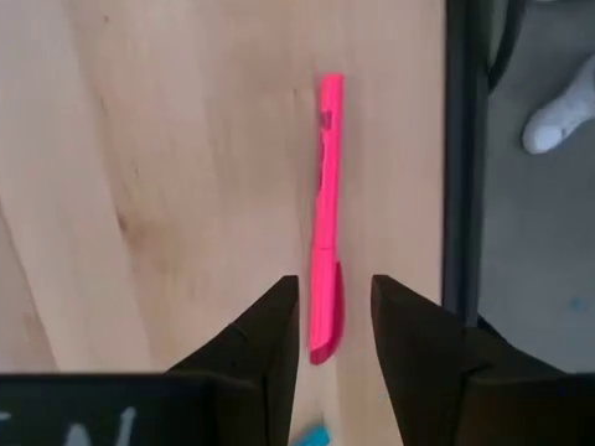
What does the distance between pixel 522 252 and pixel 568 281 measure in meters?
0.202

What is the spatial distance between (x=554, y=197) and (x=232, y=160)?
45.70 inches

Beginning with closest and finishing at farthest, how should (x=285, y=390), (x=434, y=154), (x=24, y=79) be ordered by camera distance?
(x=285, y=390)
(x=24, y=79)
(x=434, y=154)

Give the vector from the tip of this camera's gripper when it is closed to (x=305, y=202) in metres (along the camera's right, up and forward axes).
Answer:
(-0.008, 0.030, 0.080)

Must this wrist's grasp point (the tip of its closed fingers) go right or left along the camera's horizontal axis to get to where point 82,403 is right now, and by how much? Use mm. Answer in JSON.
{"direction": "left", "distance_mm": 31}

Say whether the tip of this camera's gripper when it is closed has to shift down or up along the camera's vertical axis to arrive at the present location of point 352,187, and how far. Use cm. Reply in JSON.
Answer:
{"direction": "up", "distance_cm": 3.7}

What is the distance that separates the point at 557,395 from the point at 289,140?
15.2 centimetres

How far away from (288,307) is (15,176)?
0.149m

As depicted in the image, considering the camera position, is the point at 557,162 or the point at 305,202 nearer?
the point at 305,202

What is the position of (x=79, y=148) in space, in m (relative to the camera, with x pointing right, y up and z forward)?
(-0.091, 0.031, 0.168)

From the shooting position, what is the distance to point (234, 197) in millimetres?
184

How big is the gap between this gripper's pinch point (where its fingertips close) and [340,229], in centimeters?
8.8

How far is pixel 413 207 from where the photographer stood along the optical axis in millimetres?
196

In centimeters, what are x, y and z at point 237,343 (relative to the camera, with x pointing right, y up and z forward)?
(-1.0, -2.0, 6.7)

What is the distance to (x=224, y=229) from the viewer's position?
18.8 cm

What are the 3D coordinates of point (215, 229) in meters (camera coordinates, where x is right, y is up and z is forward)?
(-0.038, -0.003, 0.188)

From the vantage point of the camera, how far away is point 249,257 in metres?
0.194

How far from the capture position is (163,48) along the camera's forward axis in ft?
0.526

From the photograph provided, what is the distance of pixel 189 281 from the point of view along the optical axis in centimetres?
19.3

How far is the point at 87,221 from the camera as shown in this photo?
178mm

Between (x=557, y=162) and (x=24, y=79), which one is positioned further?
(x=557, y=162)

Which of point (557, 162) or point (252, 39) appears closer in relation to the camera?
point (252, 39)

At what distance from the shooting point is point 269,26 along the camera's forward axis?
162mm

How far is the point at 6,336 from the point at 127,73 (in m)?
0.136

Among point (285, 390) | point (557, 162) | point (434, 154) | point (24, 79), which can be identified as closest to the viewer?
point (285, 390)

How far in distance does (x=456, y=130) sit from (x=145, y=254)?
15.5 centimetres

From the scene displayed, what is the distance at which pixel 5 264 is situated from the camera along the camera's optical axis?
0.587 ft
